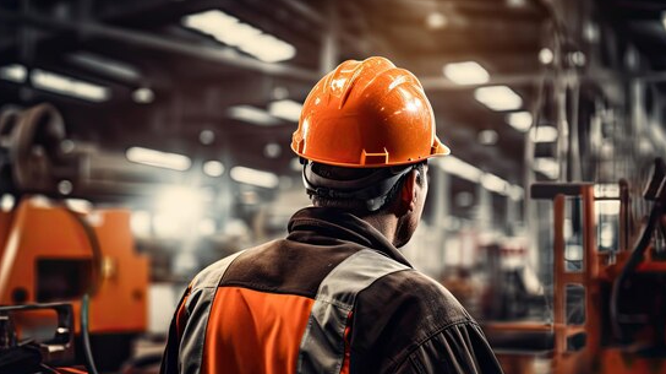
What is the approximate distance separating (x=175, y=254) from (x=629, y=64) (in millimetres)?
8198

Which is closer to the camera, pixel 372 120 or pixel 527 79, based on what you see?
pixel 372 120

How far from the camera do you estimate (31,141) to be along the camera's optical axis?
222 inches

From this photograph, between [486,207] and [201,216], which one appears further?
[486,207]

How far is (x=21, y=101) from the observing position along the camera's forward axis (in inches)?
251

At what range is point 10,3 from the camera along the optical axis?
10511mm

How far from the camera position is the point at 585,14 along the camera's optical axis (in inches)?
289

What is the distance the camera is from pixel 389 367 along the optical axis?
1.54 meters

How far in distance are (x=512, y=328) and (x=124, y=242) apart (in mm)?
3020

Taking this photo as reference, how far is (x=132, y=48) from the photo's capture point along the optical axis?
11.8 m

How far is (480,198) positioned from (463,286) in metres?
8.00

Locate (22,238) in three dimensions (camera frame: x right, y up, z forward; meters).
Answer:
(-2.04, -0.34, 5.21)

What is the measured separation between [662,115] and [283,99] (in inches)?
229

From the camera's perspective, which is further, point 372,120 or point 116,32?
point 116,32

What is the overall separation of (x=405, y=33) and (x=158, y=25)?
11.4 ft

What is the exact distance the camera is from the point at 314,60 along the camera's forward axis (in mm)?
11858

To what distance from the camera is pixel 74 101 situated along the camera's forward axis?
13.7 m

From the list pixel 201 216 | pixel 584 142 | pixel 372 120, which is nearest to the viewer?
pixel 372 120

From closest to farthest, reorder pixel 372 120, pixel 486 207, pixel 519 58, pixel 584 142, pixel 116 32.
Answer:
pixel 372 120
pixel 584 142
pixel 116 32
pixel 519 58
pixel 486 207

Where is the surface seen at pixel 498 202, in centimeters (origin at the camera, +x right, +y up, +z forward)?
(726, -70, 3475)

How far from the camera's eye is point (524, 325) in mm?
5616

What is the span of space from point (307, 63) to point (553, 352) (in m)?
9.46

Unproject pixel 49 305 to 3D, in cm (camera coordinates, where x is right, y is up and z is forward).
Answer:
(-91, -38, 255)
